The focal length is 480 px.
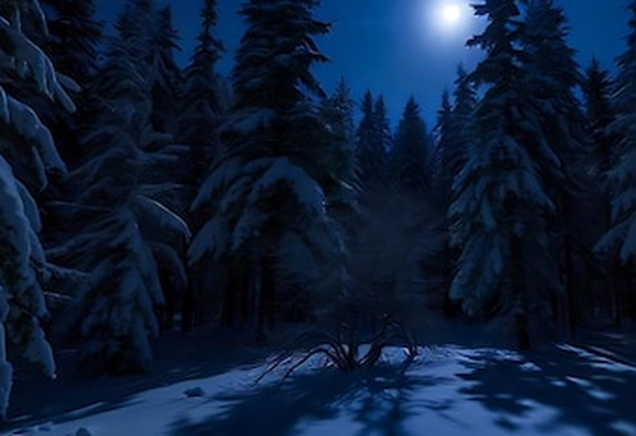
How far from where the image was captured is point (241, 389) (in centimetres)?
1074

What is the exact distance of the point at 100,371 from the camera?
48.3 ft

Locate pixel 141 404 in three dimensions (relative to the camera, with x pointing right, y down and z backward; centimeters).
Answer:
(-331, 354, -1008)

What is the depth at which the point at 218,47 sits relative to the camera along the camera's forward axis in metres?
27.0

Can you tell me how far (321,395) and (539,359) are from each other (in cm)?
838

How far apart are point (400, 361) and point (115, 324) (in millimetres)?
7972

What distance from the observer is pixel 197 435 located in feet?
24.1

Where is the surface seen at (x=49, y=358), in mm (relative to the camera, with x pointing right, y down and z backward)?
(-2888, 1490, -5792)

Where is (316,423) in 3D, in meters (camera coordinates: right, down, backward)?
(0.03, 3.12, -7.73)

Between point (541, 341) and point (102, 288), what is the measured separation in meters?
15.0

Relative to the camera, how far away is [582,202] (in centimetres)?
2396

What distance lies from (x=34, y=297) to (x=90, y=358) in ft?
32.4

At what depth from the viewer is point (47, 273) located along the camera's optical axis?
6.69 metres

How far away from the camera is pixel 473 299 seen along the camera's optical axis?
682 inches

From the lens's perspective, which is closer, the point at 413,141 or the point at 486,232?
the point at 486,232

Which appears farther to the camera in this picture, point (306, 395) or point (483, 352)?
point (483, 352)

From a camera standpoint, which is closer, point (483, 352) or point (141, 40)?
point (483, 352)

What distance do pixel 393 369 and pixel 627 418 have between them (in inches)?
231

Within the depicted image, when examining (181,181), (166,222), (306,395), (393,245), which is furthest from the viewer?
(181,181)

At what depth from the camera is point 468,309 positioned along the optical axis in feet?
57.7

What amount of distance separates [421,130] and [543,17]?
14.8 meters

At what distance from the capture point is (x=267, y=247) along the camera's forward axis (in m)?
17.5

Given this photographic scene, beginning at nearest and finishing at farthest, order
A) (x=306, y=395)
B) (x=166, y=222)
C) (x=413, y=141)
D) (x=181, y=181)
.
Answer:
(x=306, y=395) < (x=166, y=222) < (x=181, y=181) < (x=413, y=141)
